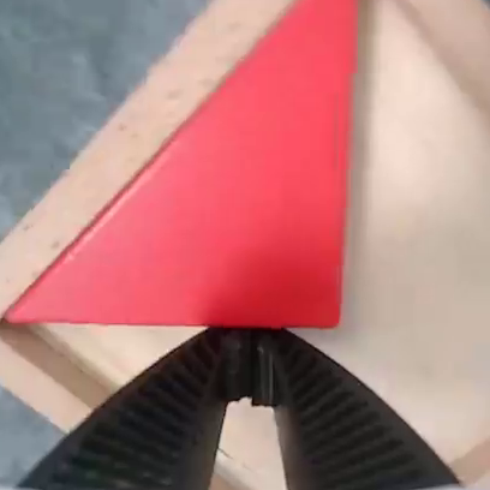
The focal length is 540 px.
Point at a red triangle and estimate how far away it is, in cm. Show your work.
Pixel: (223, 234)
Opposite edges: (176, 134), (340, 285)
Span in the image = sqrt((340 - 176)^2 + (285 - 134)^2) = 223 px
Actual span: about 4.9 cm
Depth = focal length * actual span / span in the image = 540 * 4.9 / 223 = 11.9 cm
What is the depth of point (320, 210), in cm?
11.9
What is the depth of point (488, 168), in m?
0.12
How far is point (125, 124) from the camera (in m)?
0.12
